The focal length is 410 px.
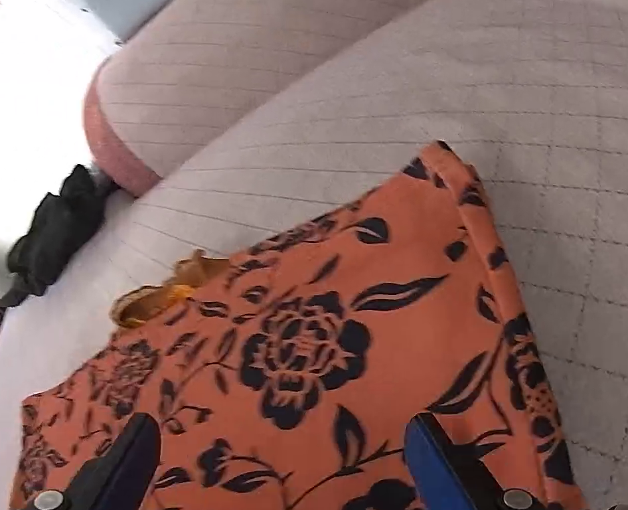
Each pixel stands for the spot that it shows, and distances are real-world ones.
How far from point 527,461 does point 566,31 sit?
348 mm

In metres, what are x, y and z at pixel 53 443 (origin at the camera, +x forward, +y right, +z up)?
(0.305, -0.252, -0.177)

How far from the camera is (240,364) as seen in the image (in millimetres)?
224

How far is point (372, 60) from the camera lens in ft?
1.419

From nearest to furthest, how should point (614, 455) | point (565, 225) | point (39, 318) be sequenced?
point (614, 455) → point (565, 225) → point (39, 318)

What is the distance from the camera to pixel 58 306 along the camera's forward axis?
579 mm

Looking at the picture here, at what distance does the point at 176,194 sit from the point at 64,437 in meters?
0.340

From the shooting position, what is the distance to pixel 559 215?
193 mm

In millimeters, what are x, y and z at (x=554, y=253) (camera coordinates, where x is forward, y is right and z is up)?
(184, 124, 4)

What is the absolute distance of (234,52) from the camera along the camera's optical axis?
1.757 feet

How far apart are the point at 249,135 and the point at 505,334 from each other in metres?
0.414

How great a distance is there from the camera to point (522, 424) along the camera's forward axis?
0.401 ft

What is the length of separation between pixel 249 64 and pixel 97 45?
457 millimetres

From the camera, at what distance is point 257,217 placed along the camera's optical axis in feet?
1.192

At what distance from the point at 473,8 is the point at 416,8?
0.372 feet

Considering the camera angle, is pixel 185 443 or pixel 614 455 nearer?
pixel 614 455

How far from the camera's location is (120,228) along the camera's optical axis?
60.4cm

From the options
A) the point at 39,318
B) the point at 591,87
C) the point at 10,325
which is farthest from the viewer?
the point at 10,325

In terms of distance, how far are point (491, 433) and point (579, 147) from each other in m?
0.184

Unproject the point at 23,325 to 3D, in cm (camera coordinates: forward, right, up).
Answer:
(64.8, -57.1, -12.4)

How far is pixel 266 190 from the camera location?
1.250 feet

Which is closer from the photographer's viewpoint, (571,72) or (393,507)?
(393,507)

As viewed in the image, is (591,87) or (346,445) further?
(591,87)
